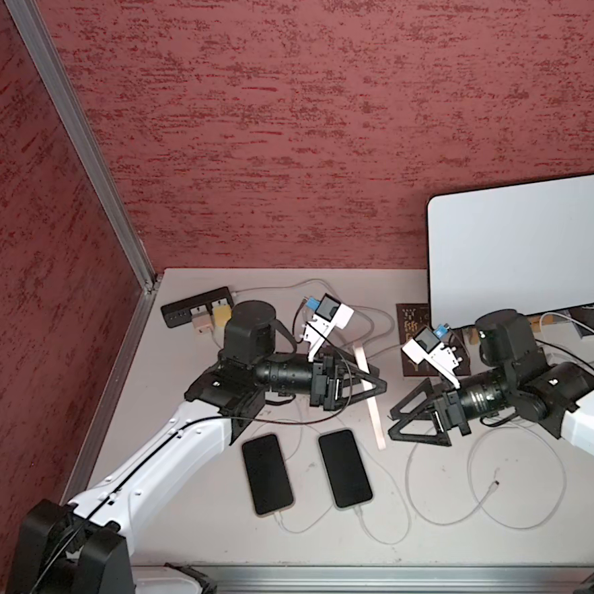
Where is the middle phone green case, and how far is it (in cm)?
(344, 462), 91.5 cm
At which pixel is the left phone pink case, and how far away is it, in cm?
(264, 460), 92.8 cm
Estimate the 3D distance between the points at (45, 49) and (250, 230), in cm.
49.5
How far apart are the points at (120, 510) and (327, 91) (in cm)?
77.4
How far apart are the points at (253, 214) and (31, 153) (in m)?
0.43
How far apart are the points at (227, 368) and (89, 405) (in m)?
0.57
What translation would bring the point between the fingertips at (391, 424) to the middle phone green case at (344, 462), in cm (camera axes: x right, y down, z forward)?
-7.3, 12.0, 23.3
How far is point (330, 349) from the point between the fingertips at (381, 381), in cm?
8.7
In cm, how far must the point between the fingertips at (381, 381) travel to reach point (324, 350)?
9.2
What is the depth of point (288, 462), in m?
0.92
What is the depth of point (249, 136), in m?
0.97
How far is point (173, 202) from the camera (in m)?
1.10
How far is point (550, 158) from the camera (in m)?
1.01
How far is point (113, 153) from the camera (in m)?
1.00
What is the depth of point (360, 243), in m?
1.19
